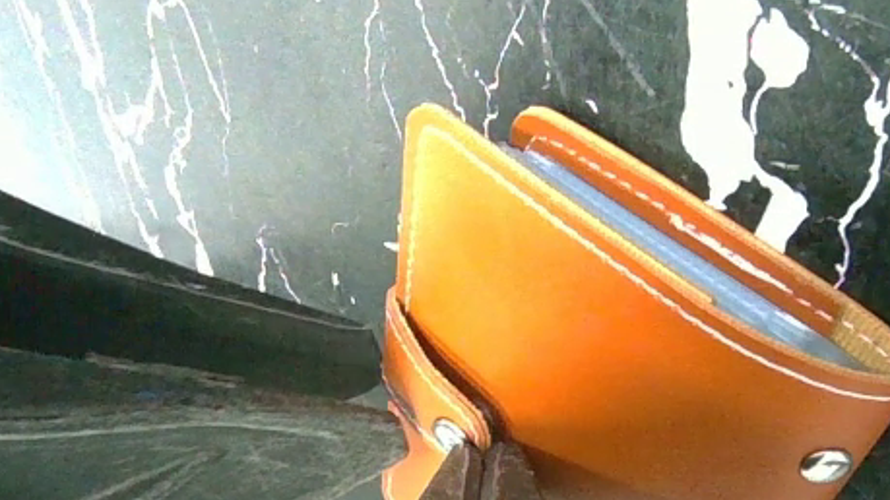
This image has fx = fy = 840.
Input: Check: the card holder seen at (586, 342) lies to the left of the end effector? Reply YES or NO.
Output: NO
